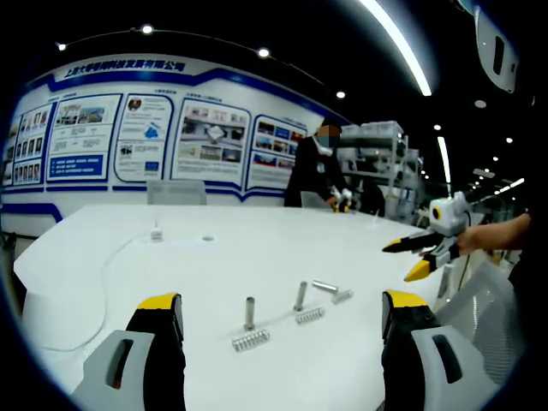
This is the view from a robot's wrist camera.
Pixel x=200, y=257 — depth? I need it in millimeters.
425 mm

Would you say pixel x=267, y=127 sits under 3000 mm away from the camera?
Yep

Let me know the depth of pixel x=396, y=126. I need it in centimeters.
190 cm

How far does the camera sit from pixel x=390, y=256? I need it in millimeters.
585 mm

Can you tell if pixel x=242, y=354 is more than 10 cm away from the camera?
Yep

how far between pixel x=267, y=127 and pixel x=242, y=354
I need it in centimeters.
266 cm

